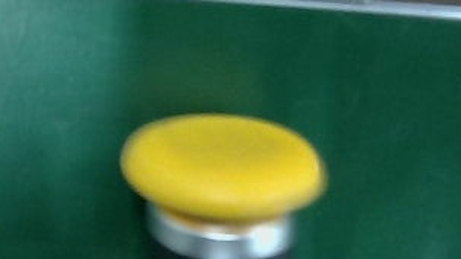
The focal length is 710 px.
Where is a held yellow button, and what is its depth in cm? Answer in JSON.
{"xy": [222, 169], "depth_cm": 13.0}
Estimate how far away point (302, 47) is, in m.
0.154
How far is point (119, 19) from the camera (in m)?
0.146
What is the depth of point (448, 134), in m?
0.165
